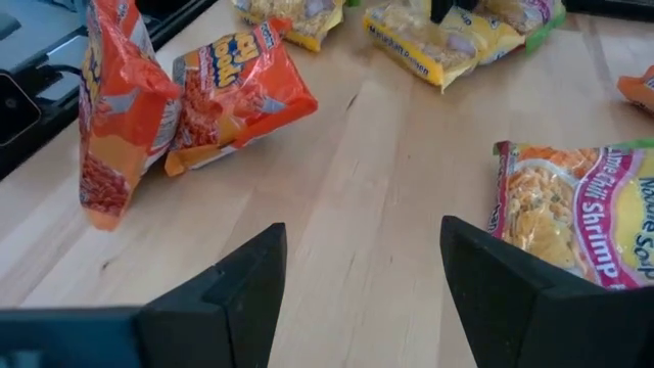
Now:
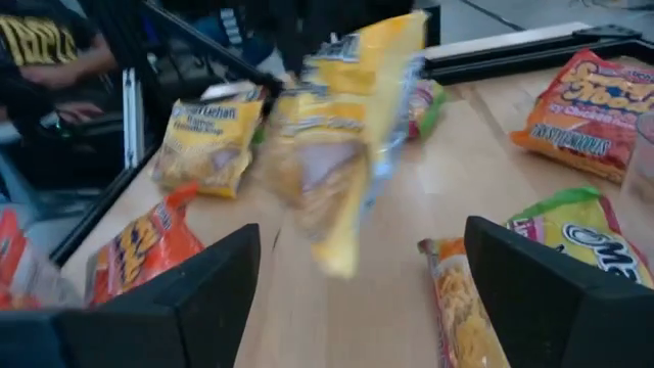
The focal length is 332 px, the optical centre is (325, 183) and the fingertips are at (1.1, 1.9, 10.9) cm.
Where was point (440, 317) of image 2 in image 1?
[502, 205]
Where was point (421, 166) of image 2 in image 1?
[513, 81]
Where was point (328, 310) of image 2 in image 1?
[393, 173]
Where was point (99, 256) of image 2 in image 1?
[188, 59]
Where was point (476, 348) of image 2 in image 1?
[536, 231]
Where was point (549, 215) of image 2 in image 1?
[650, 150]
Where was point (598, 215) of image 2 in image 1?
out of view
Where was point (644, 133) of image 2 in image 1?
out of view
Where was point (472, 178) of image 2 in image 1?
[560, 108]
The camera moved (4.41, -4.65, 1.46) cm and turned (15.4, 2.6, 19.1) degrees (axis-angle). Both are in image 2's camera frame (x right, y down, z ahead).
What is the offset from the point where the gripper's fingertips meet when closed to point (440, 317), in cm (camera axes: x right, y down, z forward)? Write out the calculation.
In image 1: (502, 205)
Lens distortion: small
Corrected for the turn = (502, 205) rotated by (-15.4, -2.6, -19.1) degrees = (501, 236)
Parallax in y = 236 − 317 = -81 px
Pixels from centre = 236 − 183 = 53 px
Depth = (focal length × move down − pixels from centre × move ahead) ÷ parallax = (332 × (-4.65) − 53 × 1.46) ÷ (-81) = (-1543.8 − 77.38) ÷ (-81) = -1621.18 ÷ (-81) = 20.0 cm
Right of the camera = (x − centre x) × depth ÷ focal length = (440 − 325) × 20.0 ÷ 332 = 6.9 cm
Down from the camera = (y − centre y) × depth ÷ focal length = (317 − 183) × 20.0 ÷ 332 = 8.1 cm
Offset = (right, down, depth) − fingertips = (6.9, 8.1, 20.0) − (1.1, 1.9, 10.9) = (5.8, 6.2, 9.1) cm
Between the fingers? no
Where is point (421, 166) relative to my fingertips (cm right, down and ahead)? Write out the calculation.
In image 1: (513, 81)
Lens distortion: small
Corrected for the turn = (513, 81) rotated by (-15.4, -2.6, -19.1) degrees = (457, 125)
Parallax in y = 125 − 166 = -41 px
Pixels from centre = 125 − 183 = -58 px
Depth = (focal length × move down − pixels from centre × move ahead) ÷ parallax = (332 × (-4.65) − (-58) × 1.46) ÷ (-41) = (-1543.8 − (-84.68)) ÷ (-41) = -1459.12 ÷ (-41) = 35.6 cm
Right of the camera = (x − centre x) × depth ÷ focal length = (421 − 325) × 35.6 ÷ 332 = 10.3 cm
Down from the camera = (y − centre y) × depth ÷ focal length = (166 − 183) × 35.6 ÷ 332 = -1.8 cm
Offset = (right, down, depth) − fingertips = (10.3, -1.8, 35.6) − (1.1, 1.9, 10.9) = (9.2, -3.7, 24.7) cm
Between the fingers? no
